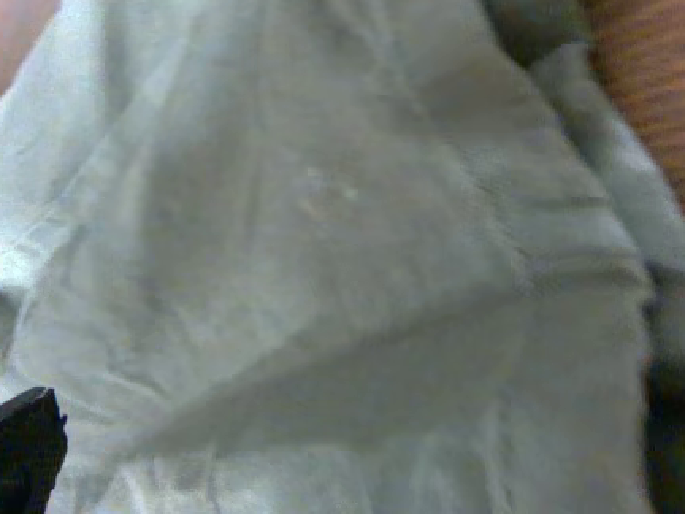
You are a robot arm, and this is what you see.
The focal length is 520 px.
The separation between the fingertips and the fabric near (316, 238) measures five centimetres.
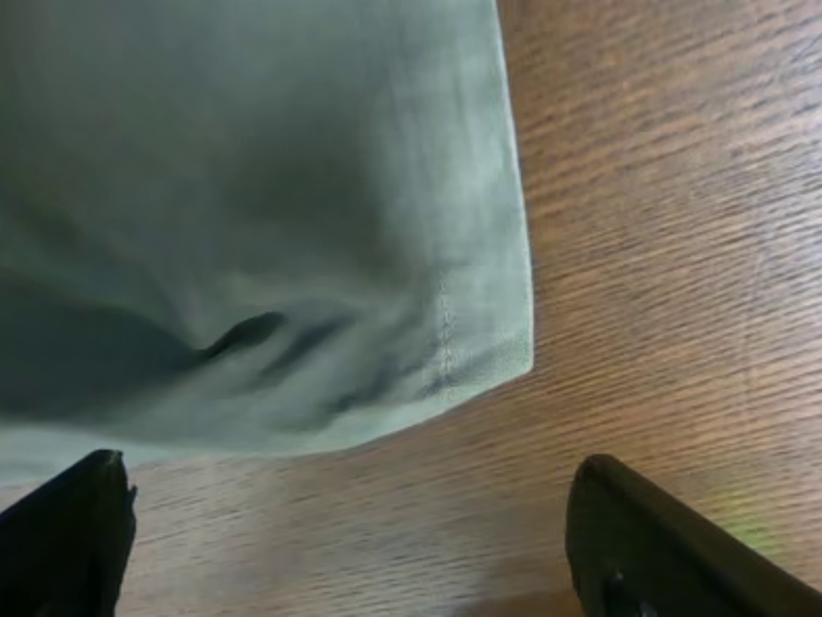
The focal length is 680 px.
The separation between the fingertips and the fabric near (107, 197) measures eight centimetres.
